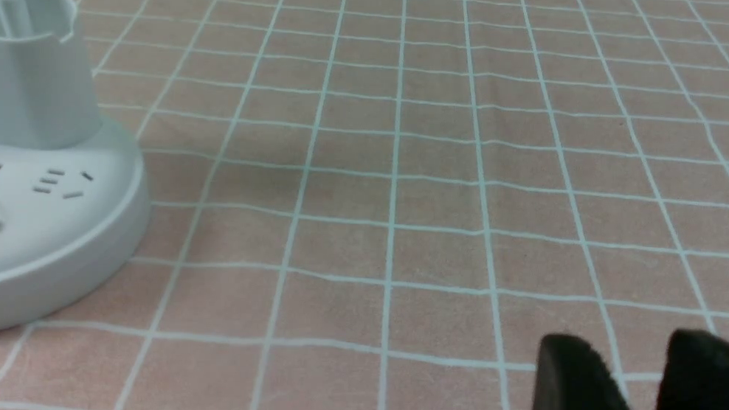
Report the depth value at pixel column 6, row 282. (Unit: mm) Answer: Around 261 mm.
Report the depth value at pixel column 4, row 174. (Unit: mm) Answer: Around 299 mm.
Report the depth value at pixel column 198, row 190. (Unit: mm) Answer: Around 346 mm.
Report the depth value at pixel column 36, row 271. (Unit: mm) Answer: Around 266 mm.
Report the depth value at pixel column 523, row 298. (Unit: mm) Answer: Around 304 mm.
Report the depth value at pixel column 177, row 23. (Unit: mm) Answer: Around 480 mm.
